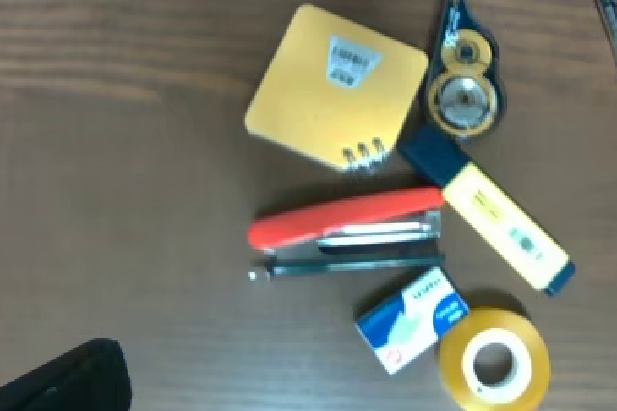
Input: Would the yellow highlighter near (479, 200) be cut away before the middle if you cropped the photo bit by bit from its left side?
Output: no
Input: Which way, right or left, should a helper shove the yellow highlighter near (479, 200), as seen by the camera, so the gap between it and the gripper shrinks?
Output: left
